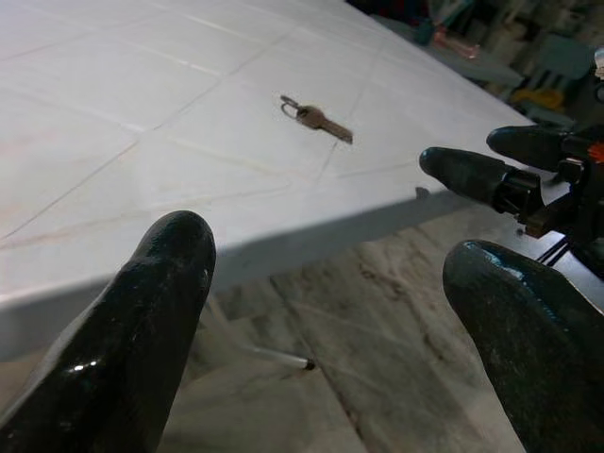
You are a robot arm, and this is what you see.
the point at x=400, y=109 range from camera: 0.35 m.
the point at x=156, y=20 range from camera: 0.33 m.
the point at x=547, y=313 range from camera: 0.07 m.
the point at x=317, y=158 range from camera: 0.25 m.
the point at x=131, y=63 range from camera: 0.27 m.
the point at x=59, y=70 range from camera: 0.24 m.
